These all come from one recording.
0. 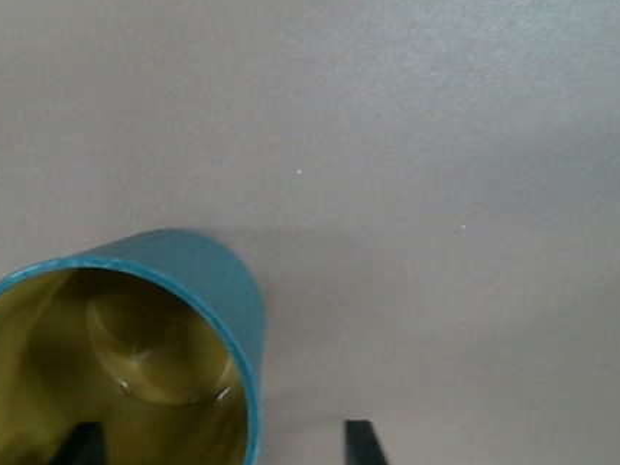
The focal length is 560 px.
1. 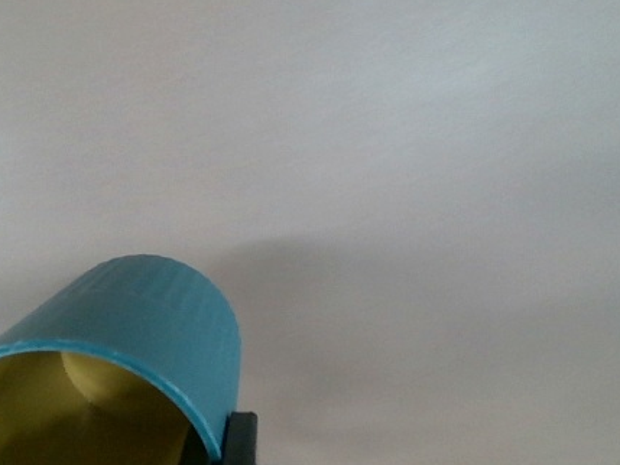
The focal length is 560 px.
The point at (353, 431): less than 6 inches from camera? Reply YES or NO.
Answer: NO.
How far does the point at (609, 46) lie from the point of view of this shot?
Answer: 11.5 inches.
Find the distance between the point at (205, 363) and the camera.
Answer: 5.8 inches.
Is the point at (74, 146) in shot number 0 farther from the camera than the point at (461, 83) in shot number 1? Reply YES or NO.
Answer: NO.
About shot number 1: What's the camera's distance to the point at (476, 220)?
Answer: 11.6 inches.
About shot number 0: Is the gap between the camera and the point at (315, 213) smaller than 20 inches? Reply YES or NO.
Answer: YES.
